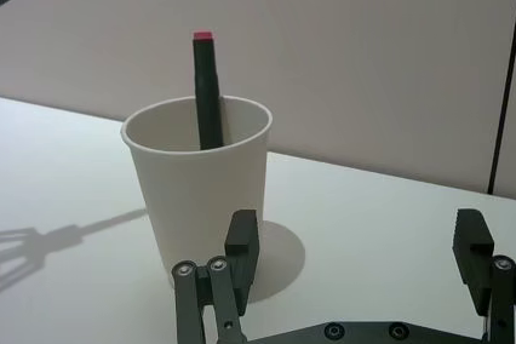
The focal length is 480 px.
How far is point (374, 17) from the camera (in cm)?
41.1
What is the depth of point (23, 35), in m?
0.578
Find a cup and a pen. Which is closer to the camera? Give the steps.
Cup: at (194, 189), depth ≈ 26.0 cm
Pen: at (207, 86), depth ≈ 31.1 cm
Depths: 26.0 < 31.1
Closer to the camera: cup
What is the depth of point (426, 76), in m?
0.414
